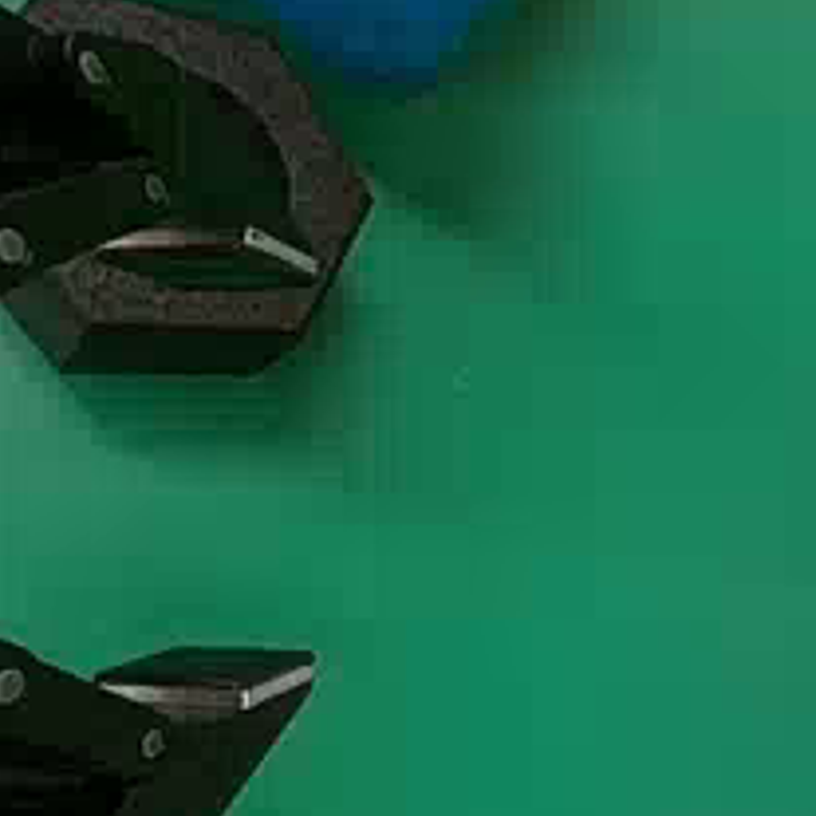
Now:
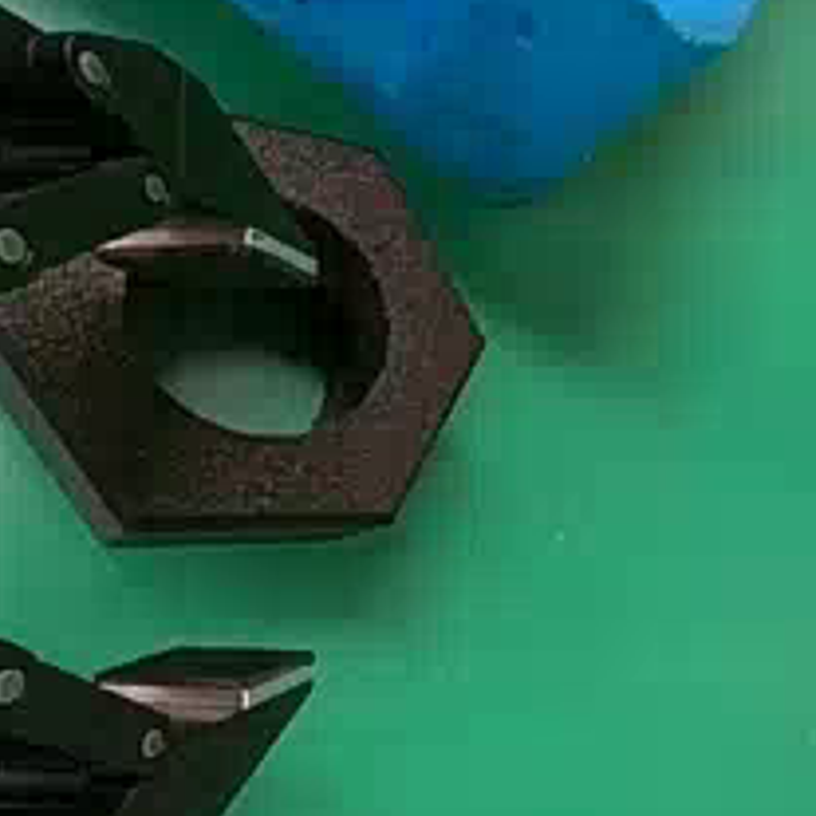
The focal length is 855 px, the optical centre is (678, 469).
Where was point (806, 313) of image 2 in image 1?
[672, 196]
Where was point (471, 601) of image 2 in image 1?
[373, 430]
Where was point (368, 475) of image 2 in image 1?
[270, 297]
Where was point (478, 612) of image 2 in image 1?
[380, 440]
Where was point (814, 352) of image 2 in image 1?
[680, 231]
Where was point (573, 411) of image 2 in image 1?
[458, 274]
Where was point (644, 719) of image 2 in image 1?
[533, 537]
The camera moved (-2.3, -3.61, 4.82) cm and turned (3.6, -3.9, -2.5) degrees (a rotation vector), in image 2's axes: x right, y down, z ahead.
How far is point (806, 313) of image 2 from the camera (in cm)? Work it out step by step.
Match in image 1: (672, 196)
Lens distortion: small
Corrected for the turn = (672, 196) rotated by (-3.6, 3.9, 2.5) degrees = (740, 255)
Parallax in x = 740 - 806 = -66 px
Pixels from centre = 740 - 678 = 62 px
Depth = (focal length * move right - pixels from centre * move ahead) / parallax = (855 * (-2.3) - 62 * 4.82) / (-66) = (-1966.5 - 298.84) / (-66) = -2265.34 / (-66) = 34.3 cm
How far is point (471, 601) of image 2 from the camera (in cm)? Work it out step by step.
Match in image 1: (373, 430)
Lens distortion: small
Corrected for the turn = (373, 430) rotated by (-3.6, 3.9, 2.5) degrees = (438, 472)
Parallax in y = 472 - 601 = -129 px
Pixels from centre = 472 - 469 = 3 px
Depth = (focal length * move down - pixels from centre * move ahead) / parallax = (855 * (-3.61) - 3 * 4.82) / (-129) = (-3086.55 - 14.46) / (-129) = -3101.01 / (-129) = 24.0 cm
